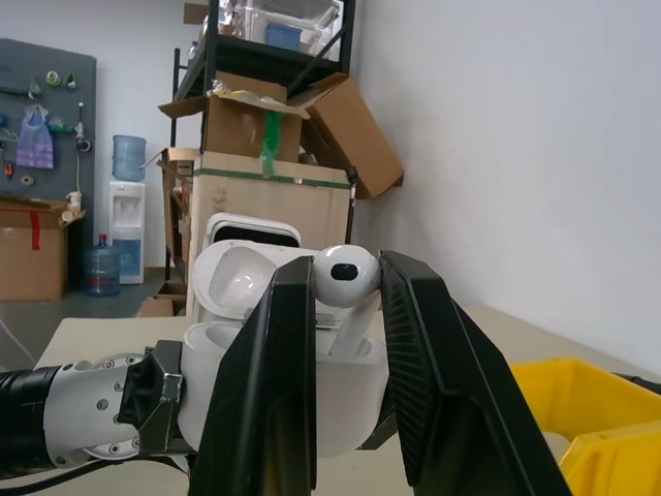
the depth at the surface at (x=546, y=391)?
0.430m
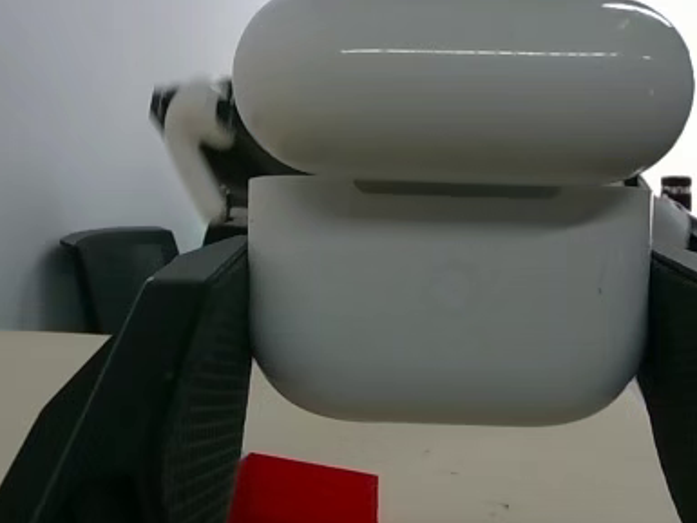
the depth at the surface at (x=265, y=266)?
0.089m
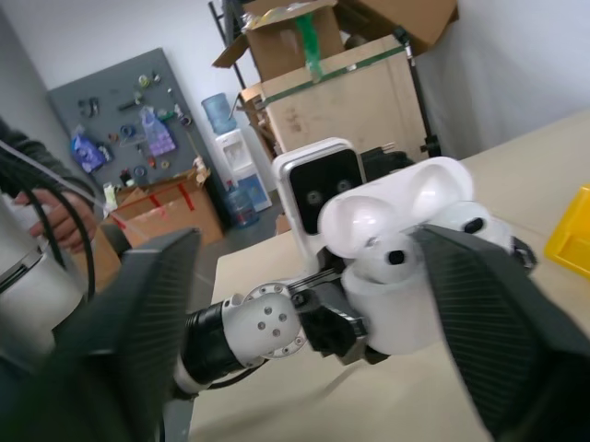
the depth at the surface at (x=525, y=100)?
0.855m
